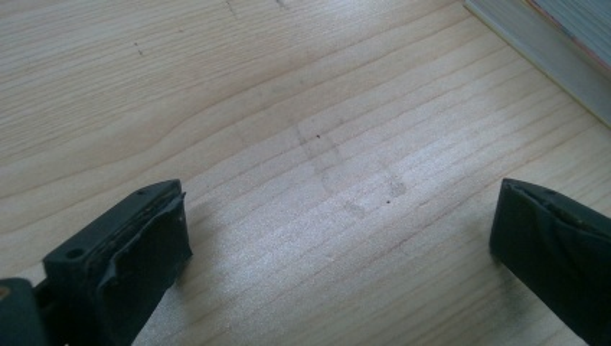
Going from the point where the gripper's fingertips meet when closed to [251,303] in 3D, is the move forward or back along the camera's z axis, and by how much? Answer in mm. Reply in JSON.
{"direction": "back", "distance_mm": 22}

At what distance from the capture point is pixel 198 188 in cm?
10.5

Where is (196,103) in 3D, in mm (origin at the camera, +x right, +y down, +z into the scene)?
(-42, -27, 119)

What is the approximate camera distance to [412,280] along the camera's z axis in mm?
94

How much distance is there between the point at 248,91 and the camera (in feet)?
0.395

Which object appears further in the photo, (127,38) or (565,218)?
(127,38)

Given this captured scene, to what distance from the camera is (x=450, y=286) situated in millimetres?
93

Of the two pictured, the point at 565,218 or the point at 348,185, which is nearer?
the point at 565,218

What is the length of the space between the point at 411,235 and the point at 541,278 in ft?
0.122

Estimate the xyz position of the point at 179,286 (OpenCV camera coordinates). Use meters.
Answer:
(-0.038, 0.034, 0.094)

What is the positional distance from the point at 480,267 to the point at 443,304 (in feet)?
0.055

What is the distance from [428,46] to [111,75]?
0.423 ft

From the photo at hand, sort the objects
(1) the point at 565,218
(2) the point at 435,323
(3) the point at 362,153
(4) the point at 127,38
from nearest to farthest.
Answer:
(1) the point at 565,218, (2) the point at 435,323, (3) the point at 362,153, (4) the point at 127,38

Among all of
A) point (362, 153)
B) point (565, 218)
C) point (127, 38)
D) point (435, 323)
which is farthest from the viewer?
point (127, 38)

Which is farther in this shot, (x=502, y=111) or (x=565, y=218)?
(x=502, y=111)

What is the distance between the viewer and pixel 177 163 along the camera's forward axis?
109 mm

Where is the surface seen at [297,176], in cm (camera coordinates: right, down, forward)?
(-0.3, 0.1, 10.7)

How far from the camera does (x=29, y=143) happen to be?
112 millimetres

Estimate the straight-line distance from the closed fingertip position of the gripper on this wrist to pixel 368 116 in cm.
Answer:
3.2

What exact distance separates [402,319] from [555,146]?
0.272 ft

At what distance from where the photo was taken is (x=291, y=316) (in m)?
0.090

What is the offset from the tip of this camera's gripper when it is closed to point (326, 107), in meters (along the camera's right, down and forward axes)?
(-0.002, -0.032, 0.004)

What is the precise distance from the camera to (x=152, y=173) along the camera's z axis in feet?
0.353

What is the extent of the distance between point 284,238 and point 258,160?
2.9 cm

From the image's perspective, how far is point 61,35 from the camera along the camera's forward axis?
0.132 m

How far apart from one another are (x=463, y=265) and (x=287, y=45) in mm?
104

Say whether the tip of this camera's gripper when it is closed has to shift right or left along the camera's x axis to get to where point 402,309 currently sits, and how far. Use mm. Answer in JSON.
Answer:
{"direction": "right", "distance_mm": 19}
